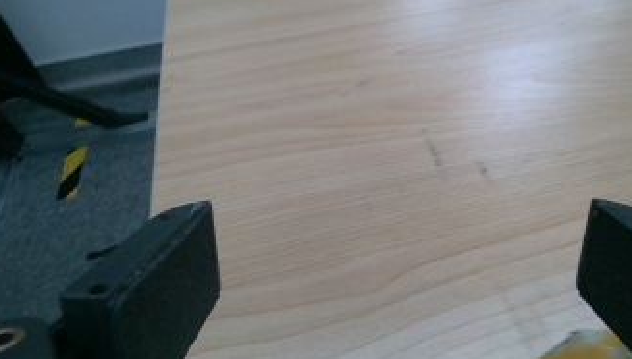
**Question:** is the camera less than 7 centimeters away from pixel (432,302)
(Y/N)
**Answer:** N

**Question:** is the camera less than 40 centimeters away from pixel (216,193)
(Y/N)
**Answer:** Y

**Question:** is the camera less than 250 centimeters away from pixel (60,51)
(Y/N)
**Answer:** Y

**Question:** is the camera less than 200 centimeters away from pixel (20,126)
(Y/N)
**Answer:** Y

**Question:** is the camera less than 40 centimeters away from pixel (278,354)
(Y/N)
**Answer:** Y

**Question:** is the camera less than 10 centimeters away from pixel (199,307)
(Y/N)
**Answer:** Y

